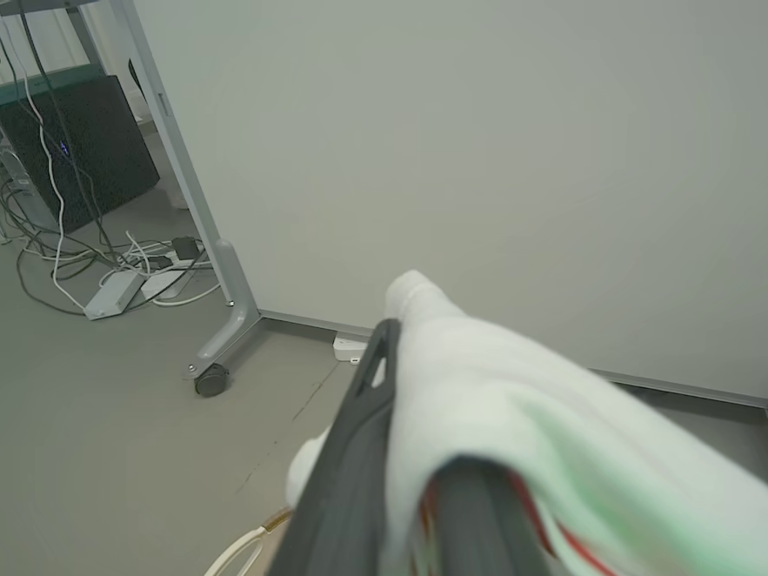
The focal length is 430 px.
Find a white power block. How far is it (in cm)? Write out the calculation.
Position in the image: (113, 297)
Edge pixels: (96, 319), (134, 271)
Span in pixels = sqrt((134 - 96)**2 + (319 - 271)**2) = 61 px
Actual span ~ 16.8 cm
Distance from the camera = focal length * actual span / span in pixels = 430 * 16.8 / 61 = 118.4 cm
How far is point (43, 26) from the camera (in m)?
1.408
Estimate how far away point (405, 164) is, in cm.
58.4
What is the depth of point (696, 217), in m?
0.488
